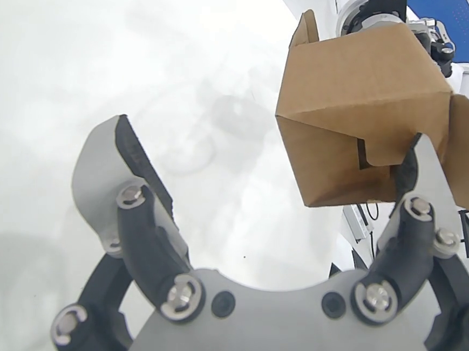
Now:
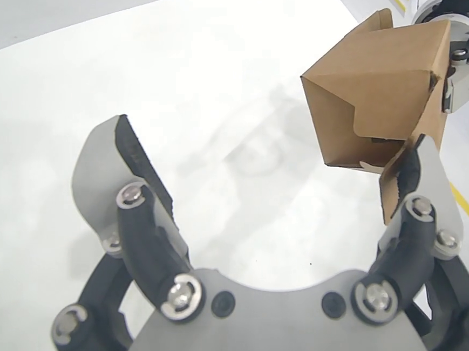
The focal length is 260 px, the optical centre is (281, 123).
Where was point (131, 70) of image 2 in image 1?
[13, 52]
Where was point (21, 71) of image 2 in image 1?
out of view
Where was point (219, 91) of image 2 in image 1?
[133, 78]
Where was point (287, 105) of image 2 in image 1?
[216, 93]
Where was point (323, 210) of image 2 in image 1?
[257, 201]
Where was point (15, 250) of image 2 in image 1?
out of view
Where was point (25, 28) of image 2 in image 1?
out of view
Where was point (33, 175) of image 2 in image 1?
out of view
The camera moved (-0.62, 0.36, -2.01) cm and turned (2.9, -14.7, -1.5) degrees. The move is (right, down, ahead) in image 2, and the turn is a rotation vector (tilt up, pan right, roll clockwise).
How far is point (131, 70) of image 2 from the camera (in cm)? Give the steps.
In image 1: (13, 52)
Lens distortion: too large to triangulate
Depth by eye ~ 31.4 cm
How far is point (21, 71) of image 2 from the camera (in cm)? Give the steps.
In image 1: out of view, so can't triangulate
Depth by eye ~ 24.8 cm
